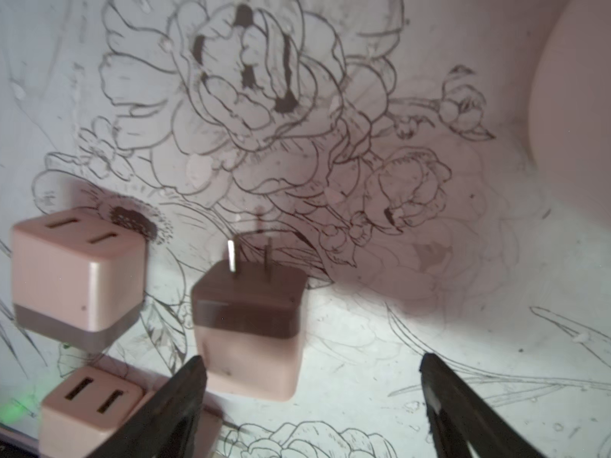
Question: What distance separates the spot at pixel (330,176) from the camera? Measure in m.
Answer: About 0.099 m.

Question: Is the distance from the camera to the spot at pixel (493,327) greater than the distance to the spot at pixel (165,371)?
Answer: No

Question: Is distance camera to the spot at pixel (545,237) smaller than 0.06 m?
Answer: No

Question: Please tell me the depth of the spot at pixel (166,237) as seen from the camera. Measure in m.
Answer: It's 0.120 m away.

